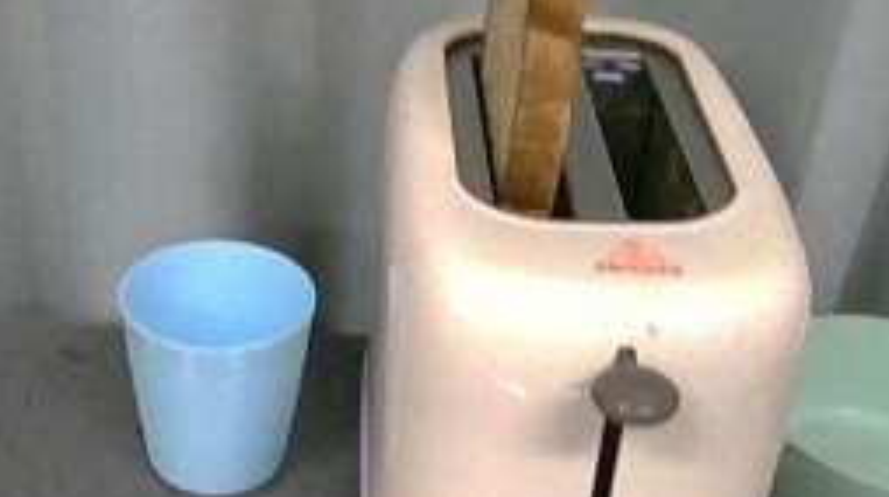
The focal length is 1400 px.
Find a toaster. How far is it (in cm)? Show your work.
Position in the image: (582, 369)
Edges: (376, 327), (794, 365)
Span in pixels = √((794 − 376)² + (365 − 327)²) = 420 px
True span ≈ 12.9 cm
Depth = focal length × true span / span in pixels = 1400 × 12.9 / 420 = 43.0 cm
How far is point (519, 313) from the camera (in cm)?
40.8
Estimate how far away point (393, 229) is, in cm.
46.7
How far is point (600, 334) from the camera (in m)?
0.404
